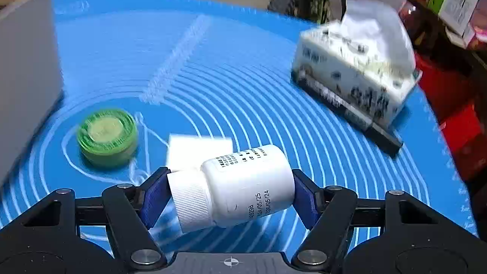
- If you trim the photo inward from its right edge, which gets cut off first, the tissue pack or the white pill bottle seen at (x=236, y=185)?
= the tissue pack
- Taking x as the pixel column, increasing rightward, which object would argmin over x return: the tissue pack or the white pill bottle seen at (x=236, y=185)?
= the white pill bottle
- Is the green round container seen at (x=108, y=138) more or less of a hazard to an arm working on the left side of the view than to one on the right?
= more
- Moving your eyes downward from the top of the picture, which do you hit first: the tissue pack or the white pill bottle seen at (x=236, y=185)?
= the tissue pack
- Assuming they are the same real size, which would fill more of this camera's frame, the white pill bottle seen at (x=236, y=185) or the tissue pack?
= the white pill bottle
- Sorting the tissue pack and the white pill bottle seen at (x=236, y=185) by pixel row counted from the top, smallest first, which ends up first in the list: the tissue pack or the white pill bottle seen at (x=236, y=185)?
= the tissue pack
